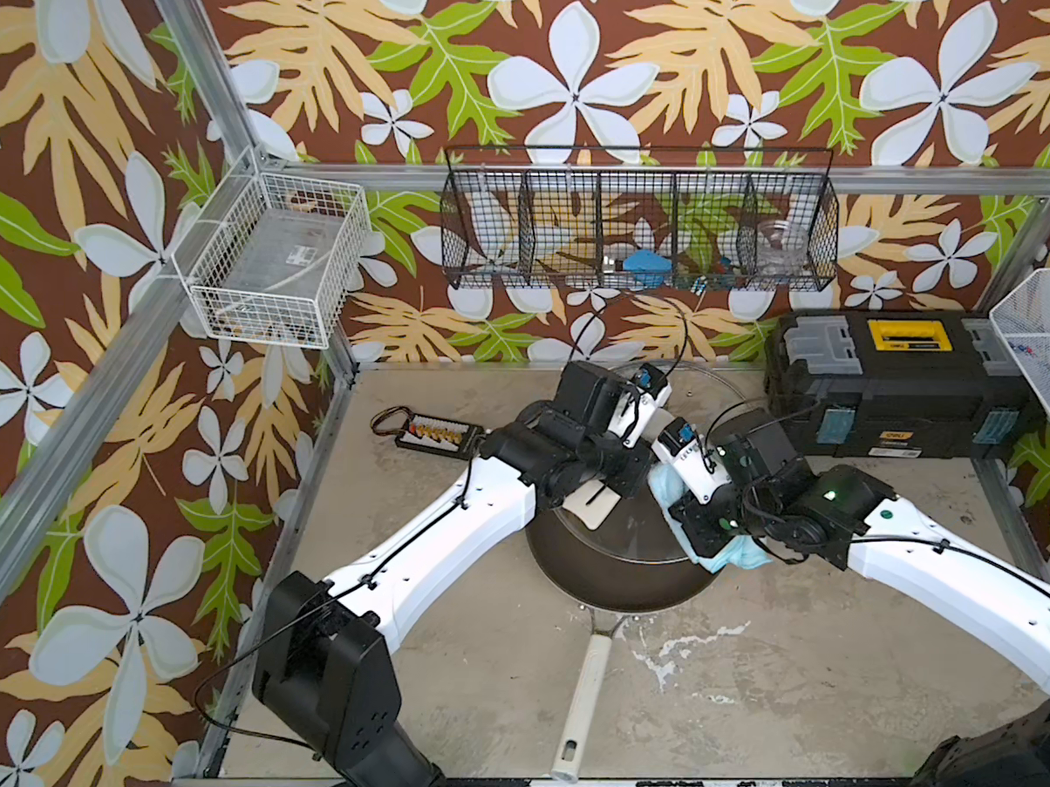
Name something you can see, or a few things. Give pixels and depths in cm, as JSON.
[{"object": "black parallel charging board", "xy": [424, 432], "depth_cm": 110.9}, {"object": "black tool case", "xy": [946, 383], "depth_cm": 97.3}, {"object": "black wire basket", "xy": [603, 217], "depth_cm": 98.8}]
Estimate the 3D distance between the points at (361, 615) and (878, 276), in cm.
100.3
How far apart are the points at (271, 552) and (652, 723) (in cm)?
65.8
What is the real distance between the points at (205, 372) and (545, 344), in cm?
57.1
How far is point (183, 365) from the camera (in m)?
0.800
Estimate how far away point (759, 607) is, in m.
0.929
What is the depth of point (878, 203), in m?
1.003
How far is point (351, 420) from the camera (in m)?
1.153
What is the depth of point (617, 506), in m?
0.781
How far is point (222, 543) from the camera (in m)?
0.886
